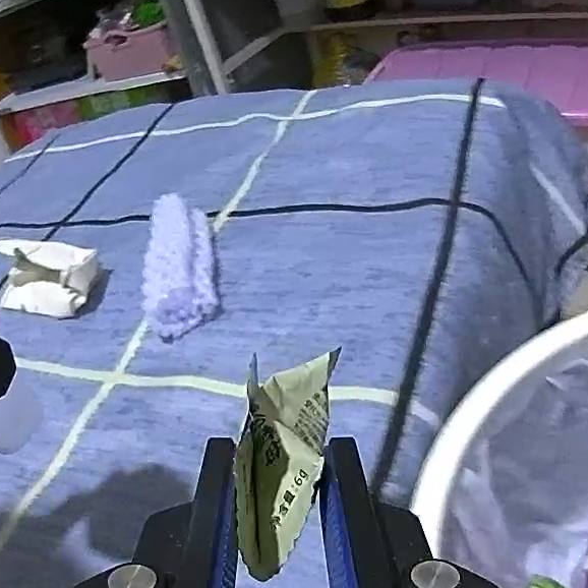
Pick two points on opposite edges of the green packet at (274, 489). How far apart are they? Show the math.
Actual size ~ 4.4 cm
Opposite edges: (261, 581), (293, 368)
Size in pixels = sqrt((293 - 261)**2 + (581 - 368)**2) = 215 px
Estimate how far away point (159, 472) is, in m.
0.269
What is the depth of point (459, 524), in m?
0.226
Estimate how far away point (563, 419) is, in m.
0.275
